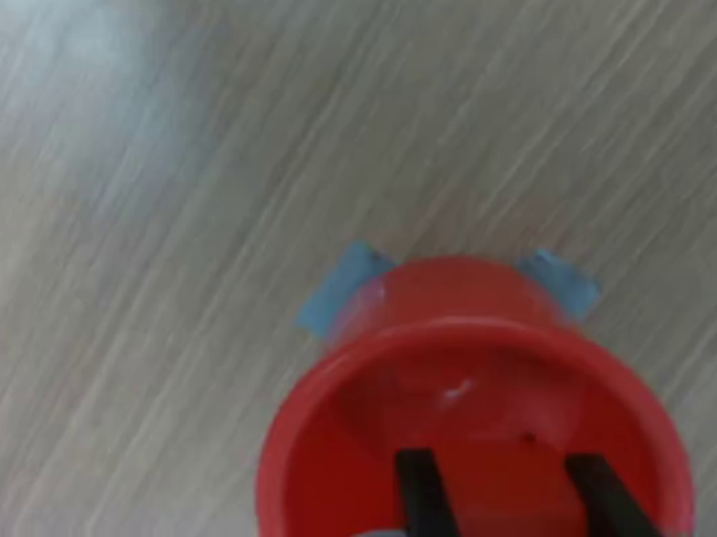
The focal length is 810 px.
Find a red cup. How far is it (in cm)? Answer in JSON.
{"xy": [457, 358], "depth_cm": 24.4}
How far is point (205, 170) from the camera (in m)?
0.24
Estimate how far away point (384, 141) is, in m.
0.23
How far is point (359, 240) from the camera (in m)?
0.24
